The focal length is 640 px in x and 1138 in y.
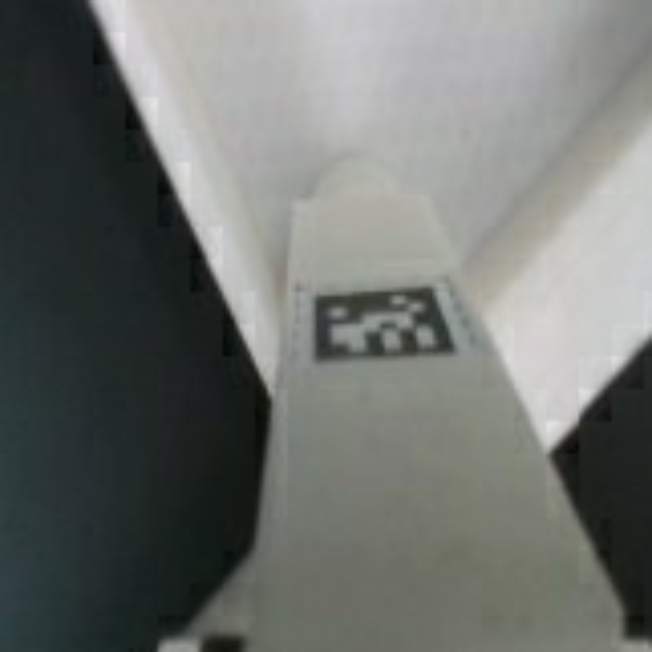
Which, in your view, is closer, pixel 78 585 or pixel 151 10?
pixel 151 10

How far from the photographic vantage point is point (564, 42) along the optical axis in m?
0.170

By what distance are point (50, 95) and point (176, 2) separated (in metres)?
0.036

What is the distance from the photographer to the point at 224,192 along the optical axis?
0.530 feet

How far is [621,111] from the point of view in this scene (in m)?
0.163

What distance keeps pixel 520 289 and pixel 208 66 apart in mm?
86

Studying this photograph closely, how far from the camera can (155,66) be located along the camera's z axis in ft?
0.472

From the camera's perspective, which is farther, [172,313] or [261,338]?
[172,313]

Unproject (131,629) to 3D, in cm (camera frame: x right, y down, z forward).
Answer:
(-6.0, 5.3, 20.0)

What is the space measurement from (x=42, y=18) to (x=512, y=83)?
0.403ft

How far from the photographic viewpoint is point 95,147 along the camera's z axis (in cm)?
17.5

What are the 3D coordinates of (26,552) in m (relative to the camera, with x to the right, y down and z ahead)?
(-0.089, 0.038, 0.195)

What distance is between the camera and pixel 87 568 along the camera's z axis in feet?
0.645

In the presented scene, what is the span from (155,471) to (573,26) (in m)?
0.137

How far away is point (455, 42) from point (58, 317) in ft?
0.384

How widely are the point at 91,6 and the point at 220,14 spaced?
0.108 ft

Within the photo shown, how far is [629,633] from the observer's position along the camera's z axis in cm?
20.5

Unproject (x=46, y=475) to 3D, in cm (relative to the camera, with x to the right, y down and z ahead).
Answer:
(-8.1, 2.5, 19.1)

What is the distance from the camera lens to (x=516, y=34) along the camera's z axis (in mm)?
170

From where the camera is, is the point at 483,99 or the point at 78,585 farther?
the point at 78,585

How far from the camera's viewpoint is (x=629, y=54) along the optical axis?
0.171 m
